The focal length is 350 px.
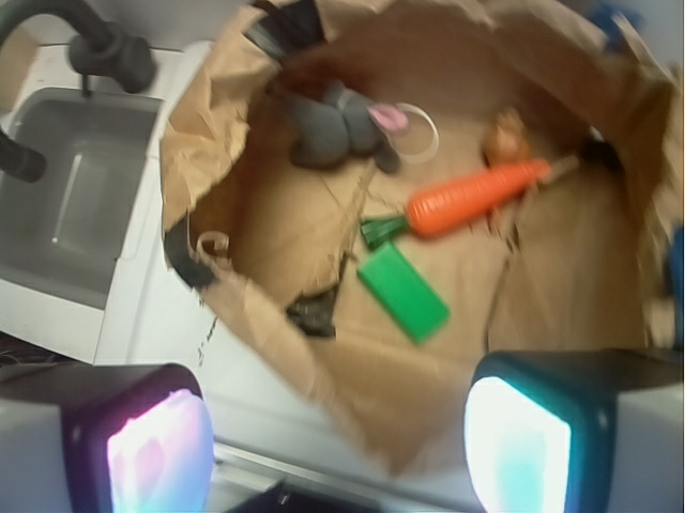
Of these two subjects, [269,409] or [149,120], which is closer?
[269,409]

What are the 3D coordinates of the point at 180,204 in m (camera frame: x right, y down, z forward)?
(-0.058, -0.023, 0.140)

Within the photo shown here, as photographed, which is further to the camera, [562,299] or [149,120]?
[149,120]

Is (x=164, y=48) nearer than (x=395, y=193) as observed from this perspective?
No

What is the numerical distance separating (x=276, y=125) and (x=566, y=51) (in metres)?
0.189

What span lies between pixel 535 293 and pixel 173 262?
0.225 m

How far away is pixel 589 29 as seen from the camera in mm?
156

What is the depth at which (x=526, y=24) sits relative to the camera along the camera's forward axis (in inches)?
6.78

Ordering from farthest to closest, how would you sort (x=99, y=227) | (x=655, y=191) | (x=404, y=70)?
(x=99, y=227) → (x=404, y=70) → (x=655, y=191)

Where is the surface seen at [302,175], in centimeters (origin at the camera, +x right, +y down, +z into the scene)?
(-1.7, -6.4, 26.2)

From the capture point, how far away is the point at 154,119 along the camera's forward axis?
0.306 meters

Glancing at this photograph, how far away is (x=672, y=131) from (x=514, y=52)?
97mm

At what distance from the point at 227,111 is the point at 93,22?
0.620 ft

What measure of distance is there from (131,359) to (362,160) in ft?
0.763

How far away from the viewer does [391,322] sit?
0.245 m

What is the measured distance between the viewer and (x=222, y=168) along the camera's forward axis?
15.4cm

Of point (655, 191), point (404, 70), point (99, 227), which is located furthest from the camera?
point (99, 227)

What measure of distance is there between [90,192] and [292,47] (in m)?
0.250

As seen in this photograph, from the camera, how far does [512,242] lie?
24.1cm

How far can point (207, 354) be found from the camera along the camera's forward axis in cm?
25.9

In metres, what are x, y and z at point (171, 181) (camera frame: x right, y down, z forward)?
(-0.065, -0.034, 0.146)

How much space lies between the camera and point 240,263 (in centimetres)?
25.6

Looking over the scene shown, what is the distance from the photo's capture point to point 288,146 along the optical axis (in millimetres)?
263
